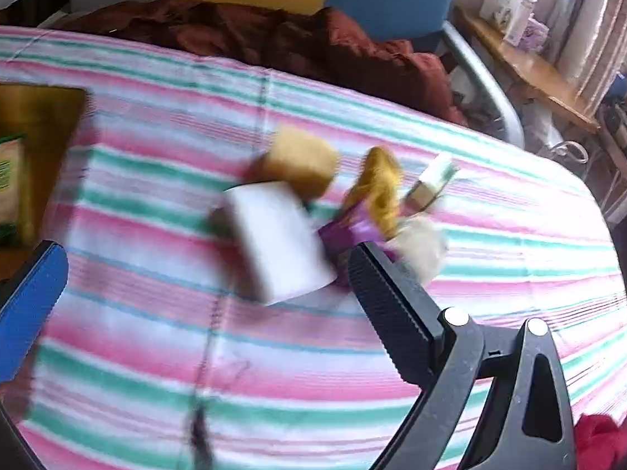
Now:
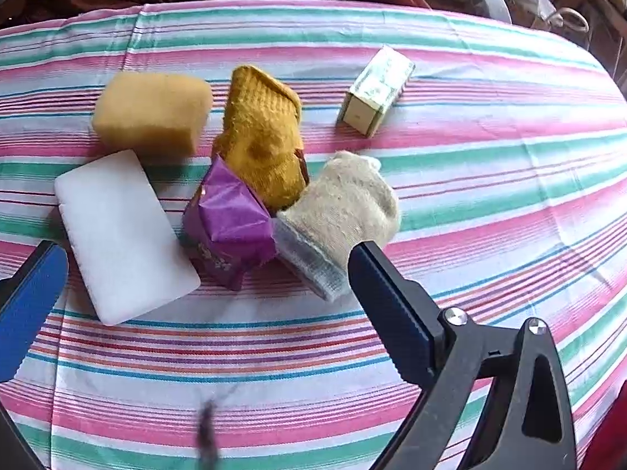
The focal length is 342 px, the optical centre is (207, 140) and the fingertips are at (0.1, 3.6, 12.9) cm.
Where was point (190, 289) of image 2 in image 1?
[323, 285]
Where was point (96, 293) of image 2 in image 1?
[266, 279]
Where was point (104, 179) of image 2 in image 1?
[271, 199]
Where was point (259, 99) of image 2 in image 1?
[386, 170]
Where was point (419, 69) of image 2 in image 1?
[458, 173]
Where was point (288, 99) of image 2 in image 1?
[397, 174]
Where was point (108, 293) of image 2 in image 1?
[273, 280]
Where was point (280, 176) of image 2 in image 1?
[386, 220]
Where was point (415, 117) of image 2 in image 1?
[452, 204]
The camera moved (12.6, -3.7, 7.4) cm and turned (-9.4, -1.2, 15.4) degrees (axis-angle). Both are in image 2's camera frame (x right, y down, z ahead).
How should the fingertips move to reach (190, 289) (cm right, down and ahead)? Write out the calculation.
Same point in image 1: (323, 285)
Lens distortion: too large to triangulate
Depth ≈ 16.7 cm
Right of the camera ≈ -0.8 cm
Down from the camera ≈ 7.8 cm
Offset = (right, down, depth) − fingertips = (-0.8, 7.8, 16.7) − (0.1, 3.6, 12.9) = (-0.9, 4.2, 3.8) cm
If I closed now, would that point be between the fingertips? no
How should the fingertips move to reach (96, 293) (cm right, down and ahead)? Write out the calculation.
Same point in image 1: (266, 279)
Lens distortion: too large to triangulate
Depth ≈ 16.3 cm
Right of the camera ≈ -5.9 cm
Down from the camera ≈ 8.2 cm
Offset = (right, down, depth) − fingertips = (-5.9, 8.2, 16.3) − (0.1, 3.6, 12.9) = (-6.0, 4.6, 3.4) cm
If I closed now, would that point be between the fingertips? no
